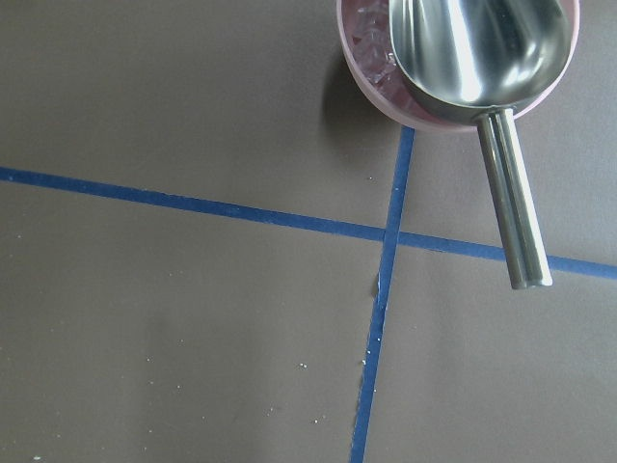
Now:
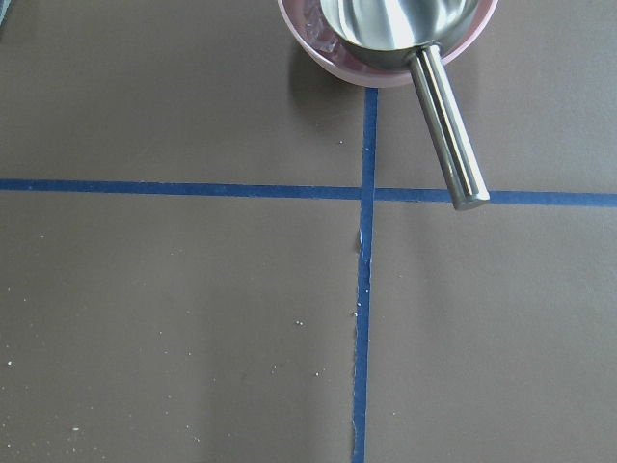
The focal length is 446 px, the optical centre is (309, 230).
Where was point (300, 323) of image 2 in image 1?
[304, 365]
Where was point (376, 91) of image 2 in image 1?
[413, 130]
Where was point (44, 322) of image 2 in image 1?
[12, 334]
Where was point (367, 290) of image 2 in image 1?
[379, 338]
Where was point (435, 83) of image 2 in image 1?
[506, 151]
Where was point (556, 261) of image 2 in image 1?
[569, 329]
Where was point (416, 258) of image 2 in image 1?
[433, 310]
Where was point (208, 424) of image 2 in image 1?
out of view
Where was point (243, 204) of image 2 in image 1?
[257, 230]
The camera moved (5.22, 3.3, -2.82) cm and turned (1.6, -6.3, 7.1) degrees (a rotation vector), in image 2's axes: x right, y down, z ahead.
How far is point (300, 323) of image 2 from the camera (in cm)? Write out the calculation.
Match in image 1: (304, 365)
Lens distortion: small
Corrected for the turn = (304, 365) rotated by (-1.6, 6.3, -7.1) degrees = (371, 376)
Disparity in x = 371 - 300 = 71 px
Pixels from centre = 371 - 309 = 62 px
Depth = (focal length × move right - pixels from centre × move ahead) / disparity = (446 × 5.22 - 62 × (-2.82)) / 71 = (2328.12 - (-174.84)) / 71 = 2502.96 / 71 = 35.3 cm
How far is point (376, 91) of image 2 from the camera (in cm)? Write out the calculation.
Match in image 1: (413, 130)
Lens distortion: small
Corrected for the turn = (413, 130) rotated by (-1.6, 6.3, -7.1) degrees = (452, 125)
Disparity in x = 452 - 376 = 76 px
Pixels from centre = 452 - 309 = 143 px
Depth = (focal length × move right - pixels from centre × move ahead) / disparity = (446 × 5.22 - 143 × (-2.82)) / 76 = (2328.12 - (-403.26)) / 76 = 2731.38 / 76 = 35.9 cm
